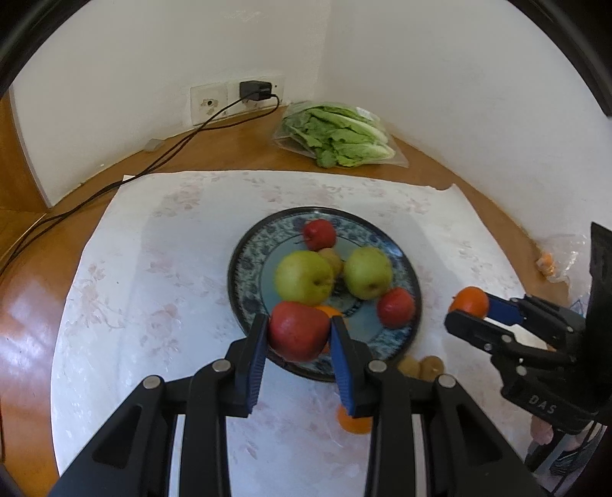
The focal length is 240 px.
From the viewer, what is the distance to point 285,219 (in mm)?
235

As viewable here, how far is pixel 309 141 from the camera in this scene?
334 millimetres

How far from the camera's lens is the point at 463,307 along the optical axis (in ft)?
0.420

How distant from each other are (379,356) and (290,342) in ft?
0.329

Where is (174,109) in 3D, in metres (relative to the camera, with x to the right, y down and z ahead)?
(-0.236, -0.293, 0.337)

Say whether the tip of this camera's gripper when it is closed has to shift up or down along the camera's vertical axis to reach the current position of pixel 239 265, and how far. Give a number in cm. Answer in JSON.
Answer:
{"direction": "up", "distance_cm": 3.2}

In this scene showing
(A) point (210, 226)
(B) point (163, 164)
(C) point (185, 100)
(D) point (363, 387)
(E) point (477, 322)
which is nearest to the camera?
(D) point (363, 387)

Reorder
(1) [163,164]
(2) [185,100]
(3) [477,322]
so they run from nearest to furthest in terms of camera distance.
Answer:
(3) [477,322] → (1) [163,164] → (2) [185,100]

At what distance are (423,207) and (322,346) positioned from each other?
1.021ft

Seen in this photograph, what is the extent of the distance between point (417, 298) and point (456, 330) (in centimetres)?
7.2

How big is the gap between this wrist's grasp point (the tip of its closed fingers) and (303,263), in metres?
0.048

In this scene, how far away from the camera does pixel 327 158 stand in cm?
34.4

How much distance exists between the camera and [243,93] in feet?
1.334

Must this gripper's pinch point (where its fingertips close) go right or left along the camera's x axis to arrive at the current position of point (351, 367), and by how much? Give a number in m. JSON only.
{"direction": "right", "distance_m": 0.020}

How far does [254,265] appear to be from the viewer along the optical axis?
204 millimetres

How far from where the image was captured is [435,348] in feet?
0.612

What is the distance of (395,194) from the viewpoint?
1.086ft

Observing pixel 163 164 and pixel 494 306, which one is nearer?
pixel 494 306

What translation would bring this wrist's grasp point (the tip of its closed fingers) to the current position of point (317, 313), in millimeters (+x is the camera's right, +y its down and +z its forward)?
(10, -9, -19)

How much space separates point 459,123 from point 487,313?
0.524m

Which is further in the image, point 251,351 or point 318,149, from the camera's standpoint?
point 318,149

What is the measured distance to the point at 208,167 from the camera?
312mm

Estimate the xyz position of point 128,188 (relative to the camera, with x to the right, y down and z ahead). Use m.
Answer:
(-0.241, -0.105, 0.261)

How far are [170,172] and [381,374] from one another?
357 millimetres

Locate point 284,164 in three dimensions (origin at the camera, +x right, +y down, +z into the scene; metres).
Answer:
(-0.018, -0.150, 0.340)

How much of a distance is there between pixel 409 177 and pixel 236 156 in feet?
1.043

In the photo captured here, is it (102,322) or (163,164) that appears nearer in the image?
(102,322)
